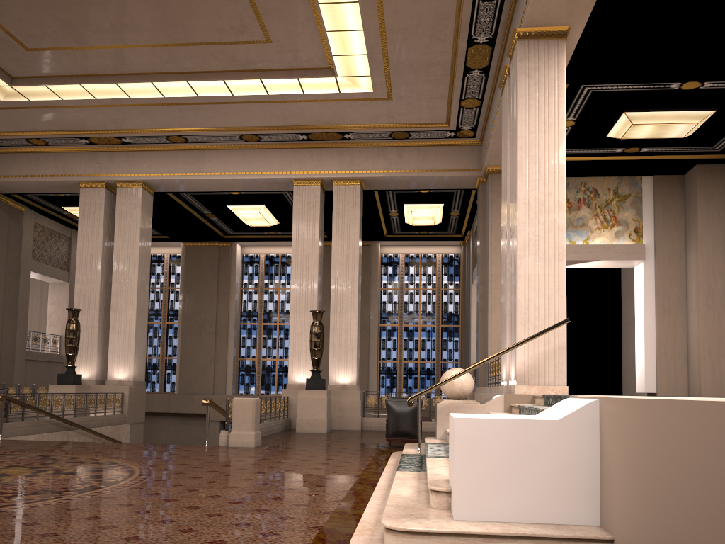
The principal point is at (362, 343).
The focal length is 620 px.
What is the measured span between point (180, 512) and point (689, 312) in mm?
13628

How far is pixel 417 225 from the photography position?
68.6 feet

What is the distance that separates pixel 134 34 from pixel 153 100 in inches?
95.7

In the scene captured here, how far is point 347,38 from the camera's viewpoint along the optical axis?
37.0ft

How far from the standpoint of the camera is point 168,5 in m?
10.6

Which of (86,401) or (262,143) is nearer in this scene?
(86,401)

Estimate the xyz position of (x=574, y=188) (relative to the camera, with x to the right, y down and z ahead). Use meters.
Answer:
(5.25, -3.85, 15.45)

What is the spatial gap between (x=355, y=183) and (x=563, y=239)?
805 cm

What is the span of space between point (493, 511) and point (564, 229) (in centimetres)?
599

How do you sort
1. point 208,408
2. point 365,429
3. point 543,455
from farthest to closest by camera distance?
point 365,429 → point 208,408 → point 543,455

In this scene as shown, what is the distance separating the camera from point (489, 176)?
1491cm

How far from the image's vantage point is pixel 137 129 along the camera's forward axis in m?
15.5

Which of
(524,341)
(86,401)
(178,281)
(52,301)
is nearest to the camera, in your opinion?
(524,341)

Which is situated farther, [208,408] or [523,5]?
[208,408]

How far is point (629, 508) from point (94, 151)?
54.9 ft

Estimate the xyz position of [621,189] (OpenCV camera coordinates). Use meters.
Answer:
(6.37, -3.79, 15.35)

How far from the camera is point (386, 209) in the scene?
19.1 metres

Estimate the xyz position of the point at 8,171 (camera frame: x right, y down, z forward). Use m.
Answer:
(-9.48, -4.61, 16.68)

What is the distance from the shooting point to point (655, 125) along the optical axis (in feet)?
40.5

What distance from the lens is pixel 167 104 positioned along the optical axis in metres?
14.1

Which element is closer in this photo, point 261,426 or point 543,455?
point 543,455

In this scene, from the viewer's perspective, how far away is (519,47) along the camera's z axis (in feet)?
30.3

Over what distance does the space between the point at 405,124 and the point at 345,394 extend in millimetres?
6639
